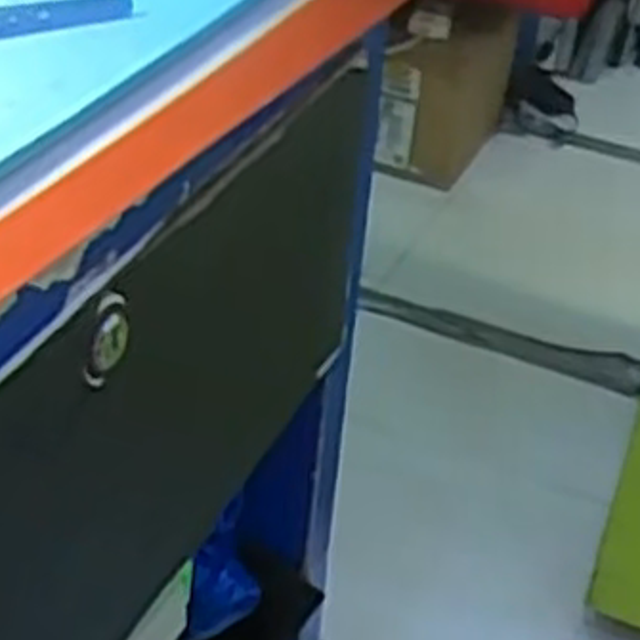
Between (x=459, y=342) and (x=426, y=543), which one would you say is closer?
(x=426, y=543)

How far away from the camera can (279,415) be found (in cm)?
64.9

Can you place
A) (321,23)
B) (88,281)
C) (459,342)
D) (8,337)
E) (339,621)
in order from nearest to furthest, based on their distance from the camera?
(8,337) < (88,281) < (321,23) < (339,621) < (459,342)

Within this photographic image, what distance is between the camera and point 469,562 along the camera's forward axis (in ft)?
4.468

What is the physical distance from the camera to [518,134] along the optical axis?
7.119 feet

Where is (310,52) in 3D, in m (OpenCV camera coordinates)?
(-0.004, -0.120, 0.565)

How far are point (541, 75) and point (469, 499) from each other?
1129 mm

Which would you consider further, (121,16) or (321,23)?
(321,23)

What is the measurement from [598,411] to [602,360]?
0.097 meters

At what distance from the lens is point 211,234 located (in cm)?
54.4

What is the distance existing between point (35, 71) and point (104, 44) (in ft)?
0.116

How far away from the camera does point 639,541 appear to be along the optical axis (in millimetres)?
1124

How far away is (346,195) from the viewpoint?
63.2 cm

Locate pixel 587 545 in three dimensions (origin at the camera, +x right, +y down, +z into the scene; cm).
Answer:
(28.7, 24.3, 137.2)

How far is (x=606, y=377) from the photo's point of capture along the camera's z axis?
5.427 ft

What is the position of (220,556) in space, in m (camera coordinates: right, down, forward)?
(-0.061, 0.146, 0.773)

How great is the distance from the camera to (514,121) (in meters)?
2.224

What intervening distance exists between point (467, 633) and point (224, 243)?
32.24 inches

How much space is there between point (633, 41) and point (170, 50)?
206.1 cm

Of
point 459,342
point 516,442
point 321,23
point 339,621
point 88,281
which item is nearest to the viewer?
point 88,281

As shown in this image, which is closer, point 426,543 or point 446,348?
point 426,543

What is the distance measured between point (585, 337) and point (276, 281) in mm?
1150

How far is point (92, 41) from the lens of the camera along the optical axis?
46.7 cm
